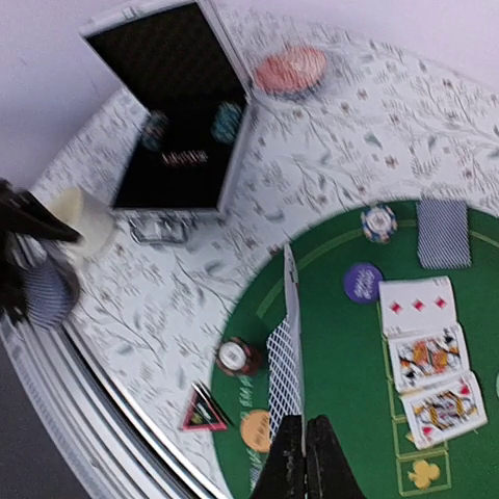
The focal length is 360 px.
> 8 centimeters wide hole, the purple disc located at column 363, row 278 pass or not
yes
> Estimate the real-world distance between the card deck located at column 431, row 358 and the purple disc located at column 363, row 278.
12.2 centimeters
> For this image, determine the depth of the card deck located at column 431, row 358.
35.9 centimeters
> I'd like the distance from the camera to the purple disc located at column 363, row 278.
40.9 centimeters
